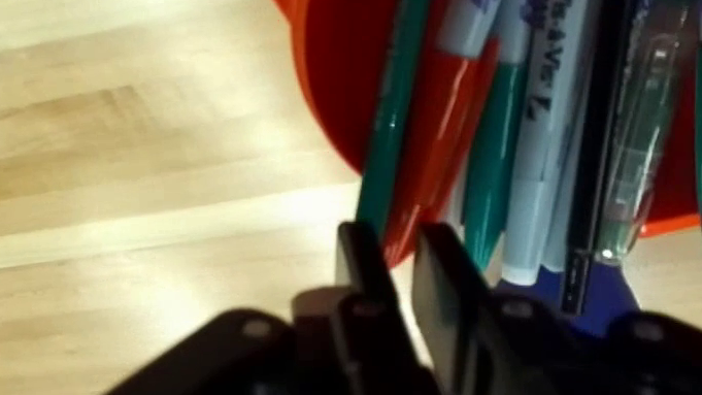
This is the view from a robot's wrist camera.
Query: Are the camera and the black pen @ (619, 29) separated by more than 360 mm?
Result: No.
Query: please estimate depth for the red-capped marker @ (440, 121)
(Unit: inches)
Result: About 6.6 in.
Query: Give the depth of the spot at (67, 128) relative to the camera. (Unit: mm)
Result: About 275 mm.
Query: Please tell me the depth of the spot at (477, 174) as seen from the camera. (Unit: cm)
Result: About 17.5 cm.
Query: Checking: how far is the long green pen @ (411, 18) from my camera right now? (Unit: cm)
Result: About 16.6 cm.
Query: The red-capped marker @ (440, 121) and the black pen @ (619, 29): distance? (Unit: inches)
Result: About 1.7 in.
